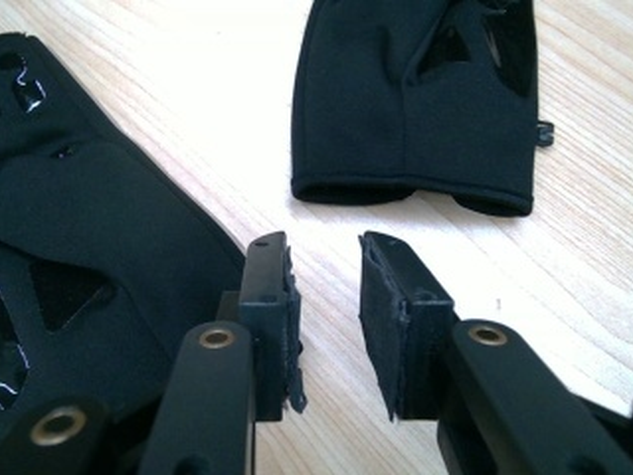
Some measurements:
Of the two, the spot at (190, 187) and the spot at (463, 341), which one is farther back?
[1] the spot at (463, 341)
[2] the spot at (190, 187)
[2] the spot at (190, 187)
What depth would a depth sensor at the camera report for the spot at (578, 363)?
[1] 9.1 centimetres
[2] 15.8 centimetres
[2] 15.8 centimetres
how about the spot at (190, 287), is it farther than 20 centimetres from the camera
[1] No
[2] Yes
[1] No
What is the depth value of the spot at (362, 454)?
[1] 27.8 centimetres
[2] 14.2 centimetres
[2] 14.2 centimetres
